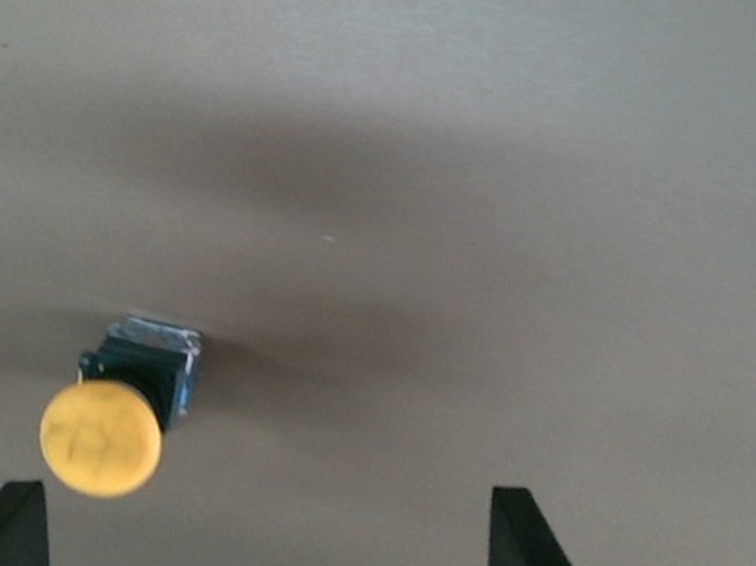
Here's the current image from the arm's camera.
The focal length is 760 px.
Which way, left or right, is the wrong direction to pan the camera to centre the yellow button at <100, 438>?

Right.

Turning the image 90 degrees counterclockwise, in which half would the yellow button at <100, 438> land, bottom or top?

Bottom.

